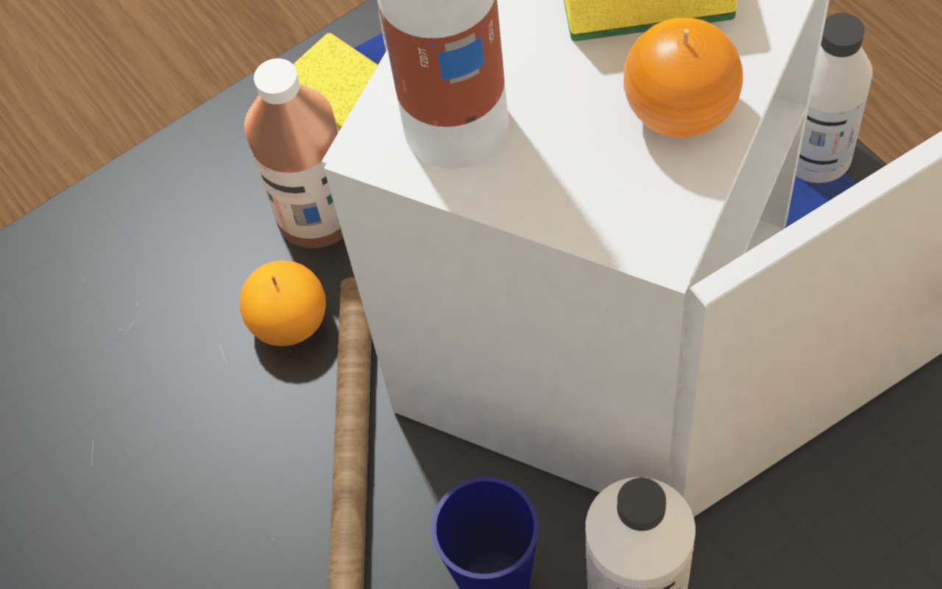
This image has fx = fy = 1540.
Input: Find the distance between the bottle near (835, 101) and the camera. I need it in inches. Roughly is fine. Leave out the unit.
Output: 44
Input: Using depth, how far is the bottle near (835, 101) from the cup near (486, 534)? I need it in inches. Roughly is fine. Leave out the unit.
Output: 16
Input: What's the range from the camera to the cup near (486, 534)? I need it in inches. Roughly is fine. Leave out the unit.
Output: 42
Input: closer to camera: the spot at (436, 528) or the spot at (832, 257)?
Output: spot at (832, 257)
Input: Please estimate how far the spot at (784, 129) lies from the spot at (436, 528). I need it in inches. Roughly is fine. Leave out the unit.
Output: 14
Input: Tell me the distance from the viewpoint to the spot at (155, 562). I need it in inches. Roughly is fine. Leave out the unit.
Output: 44
